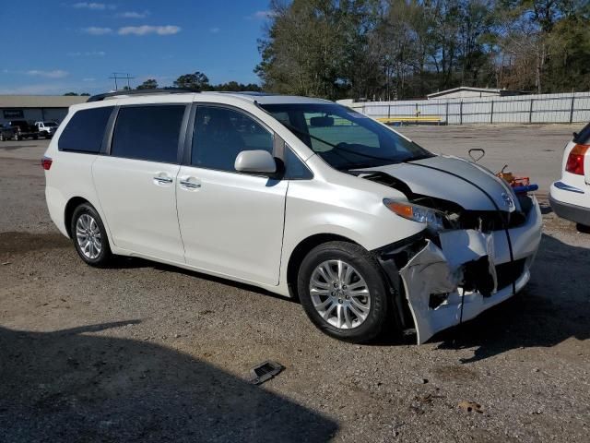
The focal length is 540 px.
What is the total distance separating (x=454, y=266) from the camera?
3.57 m

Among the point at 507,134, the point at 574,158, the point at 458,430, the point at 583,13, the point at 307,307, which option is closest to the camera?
the point at 458,430

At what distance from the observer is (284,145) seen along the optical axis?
4266 mm

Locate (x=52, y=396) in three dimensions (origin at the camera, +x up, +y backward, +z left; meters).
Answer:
(-1.09, -3.37, 1.52)

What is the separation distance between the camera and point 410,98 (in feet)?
257

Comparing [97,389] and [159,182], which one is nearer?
[97,389]

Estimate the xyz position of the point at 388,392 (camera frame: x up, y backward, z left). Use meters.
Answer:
(-1.05, -3.32, -0.58)

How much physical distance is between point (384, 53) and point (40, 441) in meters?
77.4

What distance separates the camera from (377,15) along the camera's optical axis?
7169 cm

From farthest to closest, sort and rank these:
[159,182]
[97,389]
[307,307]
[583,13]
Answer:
[583,13]
[159,182]
[307,307]
[97,389]

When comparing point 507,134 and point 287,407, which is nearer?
point 287,407

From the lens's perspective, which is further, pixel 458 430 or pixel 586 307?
pixel 586 307

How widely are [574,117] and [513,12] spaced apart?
20653 mm

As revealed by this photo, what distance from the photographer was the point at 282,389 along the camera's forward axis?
3.39 m

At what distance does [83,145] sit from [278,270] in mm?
3009

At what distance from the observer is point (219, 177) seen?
14.9ft

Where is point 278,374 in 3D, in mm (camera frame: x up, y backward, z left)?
(-1018, -3596, 108)

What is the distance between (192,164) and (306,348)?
1.92 m

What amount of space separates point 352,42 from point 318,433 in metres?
69.4

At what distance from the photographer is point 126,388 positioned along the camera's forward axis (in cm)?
346

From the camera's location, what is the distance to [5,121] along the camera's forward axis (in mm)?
73125

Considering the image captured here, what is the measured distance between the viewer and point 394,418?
3053mm

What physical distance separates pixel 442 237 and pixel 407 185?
1.67 ft
